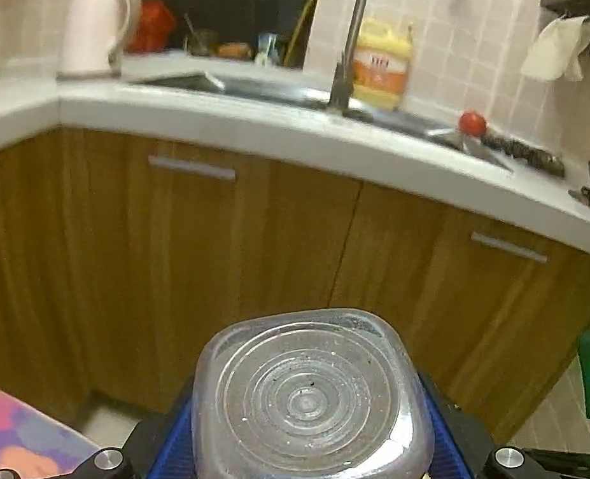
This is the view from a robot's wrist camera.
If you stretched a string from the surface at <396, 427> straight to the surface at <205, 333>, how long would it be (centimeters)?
67.9cm
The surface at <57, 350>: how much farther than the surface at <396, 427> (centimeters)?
62.6cm
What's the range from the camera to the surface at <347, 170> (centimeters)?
52.7cm
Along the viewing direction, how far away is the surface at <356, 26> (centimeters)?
80.0cm
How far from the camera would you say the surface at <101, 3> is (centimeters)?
64.2cm
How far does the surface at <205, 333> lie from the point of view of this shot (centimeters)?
71.9cm
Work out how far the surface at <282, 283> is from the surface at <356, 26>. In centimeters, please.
60.9cm
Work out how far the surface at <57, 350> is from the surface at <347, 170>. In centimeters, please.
69.3cm
